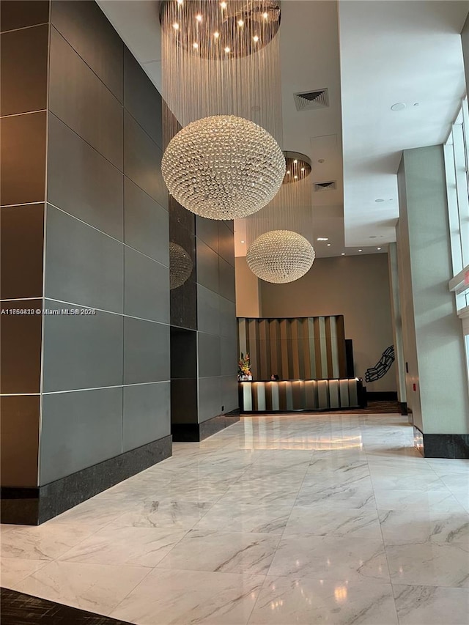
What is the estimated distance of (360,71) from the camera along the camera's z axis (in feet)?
17.4

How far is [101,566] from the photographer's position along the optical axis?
3.12 metres

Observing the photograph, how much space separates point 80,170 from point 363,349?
622 inches

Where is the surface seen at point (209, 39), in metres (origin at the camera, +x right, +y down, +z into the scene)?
(-0.27, -2.99, 5.30)

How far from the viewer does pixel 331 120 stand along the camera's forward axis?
838cm

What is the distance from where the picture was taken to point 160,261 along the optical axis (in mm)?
7027

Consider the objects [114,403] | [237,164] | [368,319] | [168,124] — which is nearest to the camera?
[237,164]

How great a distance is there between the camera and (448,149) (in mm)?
7039

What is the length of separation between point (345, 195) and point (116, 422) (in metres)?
6.42

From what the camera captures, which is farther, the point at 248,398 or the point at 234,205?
the point at 248,398

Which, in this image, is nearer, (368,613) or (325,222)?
(368,613)

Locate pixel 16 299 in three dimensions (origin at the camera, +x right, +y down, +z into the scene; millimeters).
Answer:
(-1912, -116, 4242)

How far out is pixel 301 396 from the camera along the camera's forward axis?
48.3 ft

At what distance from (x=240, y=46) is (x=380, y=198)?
5.12m

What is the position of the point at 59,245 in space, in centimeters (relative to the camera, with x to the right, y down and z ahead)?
(-163, -63, 451)

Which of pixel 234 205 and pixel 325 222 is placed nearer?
pixel 234 205

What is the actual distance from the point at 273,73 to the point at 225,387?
6692 mm

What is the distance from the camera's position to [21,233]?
14.2 feet

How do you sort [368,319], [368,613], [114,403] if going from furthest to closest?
[368,319]
[114,403]
[368,613]

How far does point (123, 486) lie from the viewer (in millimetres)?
5363

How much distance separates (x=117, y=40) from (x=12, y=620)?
6.11 meters

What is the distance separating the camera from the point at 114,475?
17.7 feet

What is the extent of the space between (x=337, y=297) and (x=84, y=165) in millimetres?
15506
